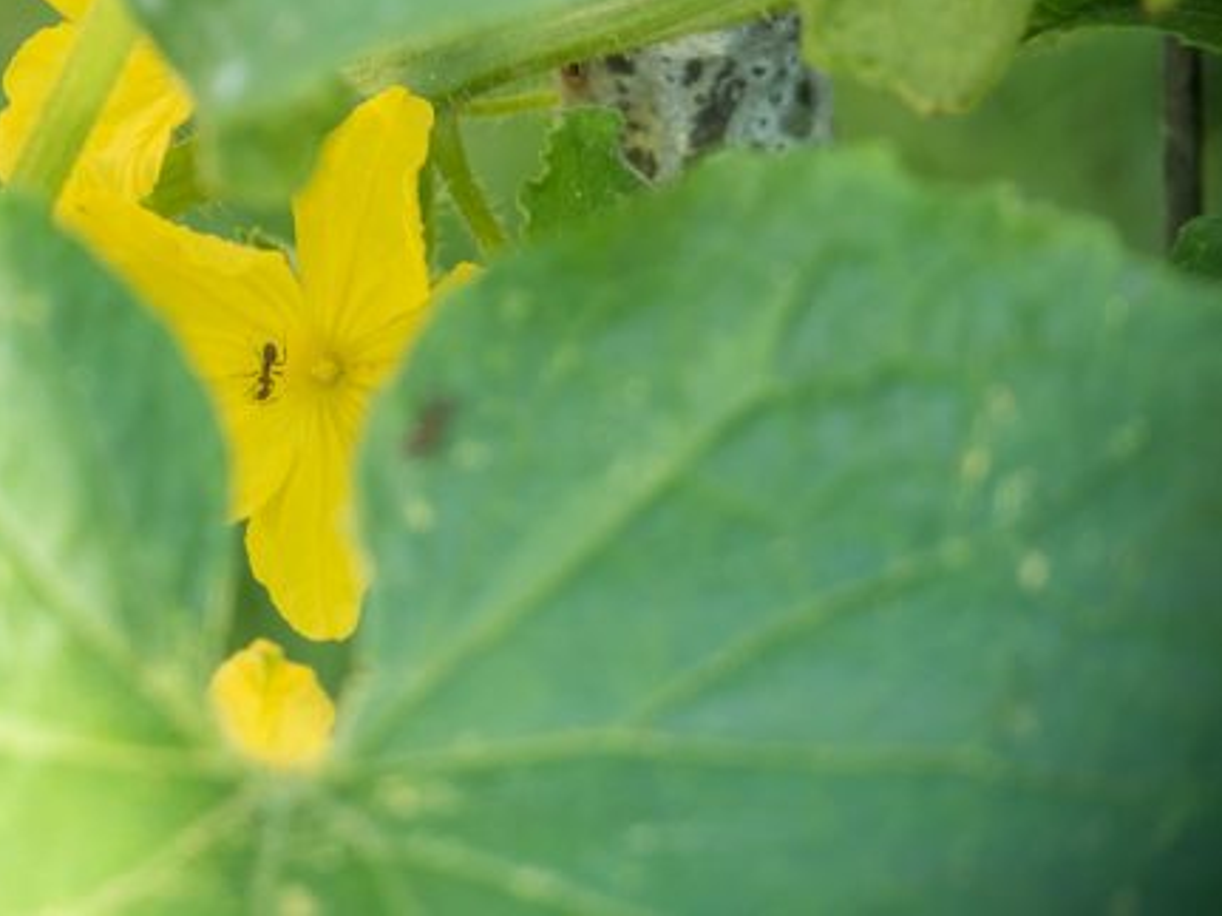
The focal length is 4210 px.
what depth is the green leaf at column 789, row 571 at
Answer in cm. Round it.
39
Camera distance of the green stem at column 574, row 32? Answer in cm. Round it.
50
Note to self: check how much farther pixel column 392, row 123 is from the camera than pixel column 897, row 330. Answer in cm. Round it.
10
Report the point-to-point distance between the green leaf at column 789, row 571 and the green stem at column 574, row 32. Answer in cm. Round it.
12
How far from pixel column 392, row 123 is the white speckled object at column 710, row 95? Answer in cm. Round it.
7
